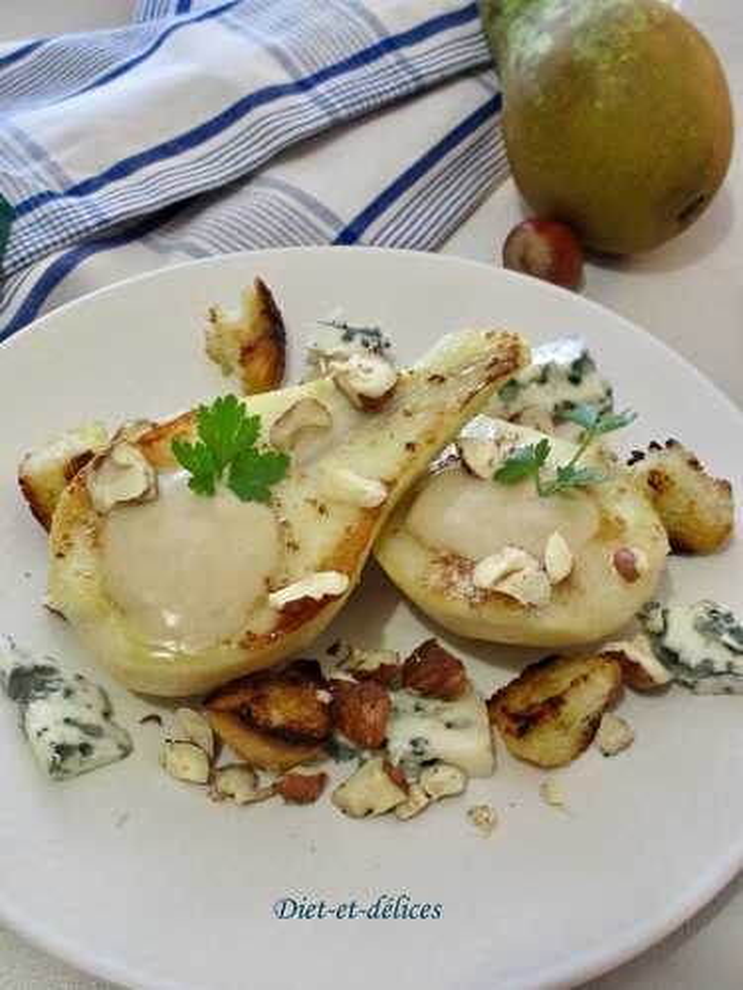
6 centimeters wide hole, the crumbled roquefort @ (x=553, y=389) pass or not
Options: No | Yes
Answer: Yes
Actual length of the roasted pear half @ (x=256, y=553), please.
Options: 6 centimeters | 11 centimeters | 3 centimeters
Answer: 11 centimeters
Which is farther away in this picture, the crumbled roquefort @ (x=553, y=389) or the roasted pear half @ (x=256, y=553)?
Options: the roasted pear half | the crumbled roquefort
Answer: the crumbled roquefort
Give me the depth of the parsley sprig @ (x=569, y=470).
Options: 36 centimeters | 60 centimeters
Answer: 36 centimeters
